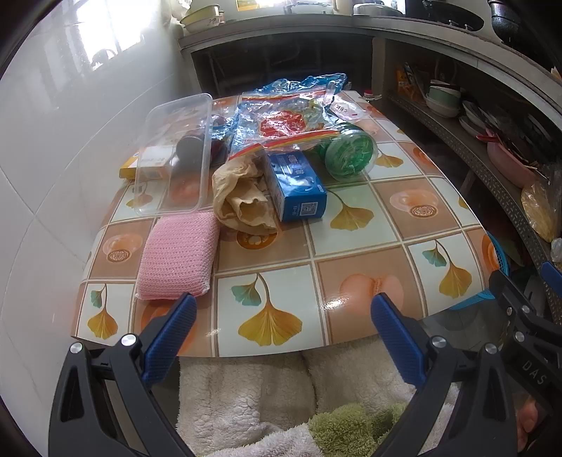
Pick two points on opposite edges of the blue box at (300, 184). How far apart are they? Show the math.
Actual size ≈ 6.2 cm
Endpoints: (269, 188), (321, 182)
Size in pixels = √((321 − 269)² + (188 − 182)²) = 52 px
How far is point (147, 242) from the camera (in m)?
0.217
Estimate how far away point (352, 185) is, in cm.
27.5
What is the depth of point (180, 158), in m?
0.317
